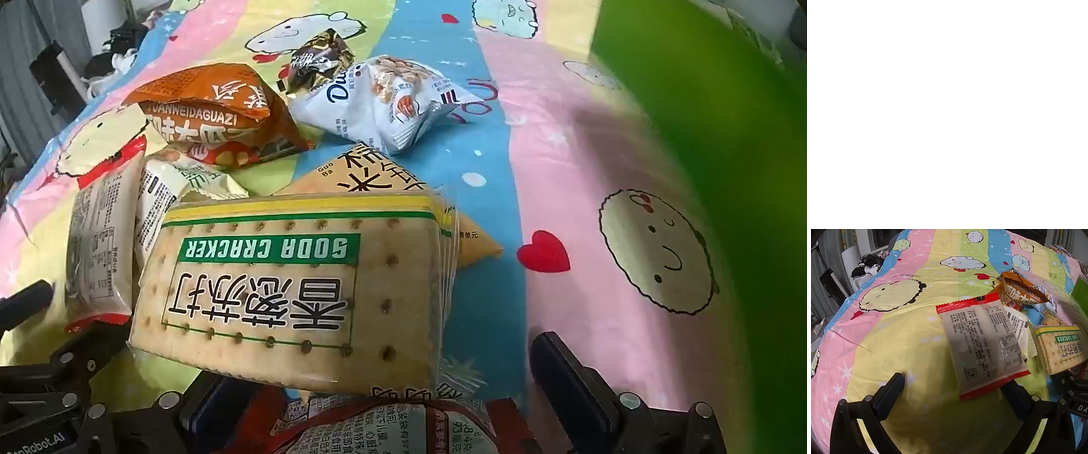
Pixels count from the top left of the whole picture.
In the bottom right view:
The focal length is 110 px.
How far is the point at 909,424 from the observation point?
0.07m

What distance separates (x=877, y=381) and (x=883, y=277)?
1.044 ft

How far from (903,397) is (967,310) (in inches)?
4.05

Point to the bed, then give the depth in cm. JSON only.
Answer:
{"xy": [896, 341], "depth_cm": 12.8}

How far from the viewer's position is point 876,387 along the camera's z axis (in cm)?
9.4

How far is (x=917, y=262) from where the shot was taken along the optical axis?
13.24 inches

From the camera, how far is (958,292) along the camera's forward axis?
0.640 feet

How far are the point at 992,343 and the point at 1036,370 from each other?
72 mm

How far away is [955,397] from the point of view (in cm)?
9.1

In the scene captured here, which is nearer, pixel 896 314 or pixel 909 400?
pixel 909 400

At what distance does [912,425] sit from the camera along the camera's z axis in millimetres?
73

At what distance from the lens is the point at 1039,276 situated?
1.123 feet

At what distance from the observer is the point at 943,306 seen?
110mm

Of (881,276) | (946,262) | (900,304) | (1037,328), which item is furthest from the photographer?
(946,262)

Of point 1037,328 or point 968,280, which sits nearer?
point 1037,328

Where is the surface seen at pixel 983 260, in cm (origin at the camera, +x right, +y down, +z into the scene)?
(13.6, -33.6, 36.7)

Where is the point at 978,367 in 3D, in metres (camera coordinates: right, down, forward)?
(0.024, 0.021, 0.089)

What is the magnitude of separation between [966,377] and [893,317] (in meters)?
0.14
